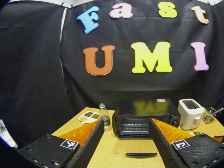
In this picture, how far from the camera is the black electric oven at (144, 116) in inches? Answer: 16 in.
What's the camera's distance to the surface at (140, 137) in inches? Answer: 17 in.
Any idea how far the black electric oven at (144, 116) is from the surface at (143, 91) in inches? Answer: 17 in.
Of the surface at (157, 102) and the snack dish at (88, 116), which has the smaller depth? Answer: The surface at (157, 102).
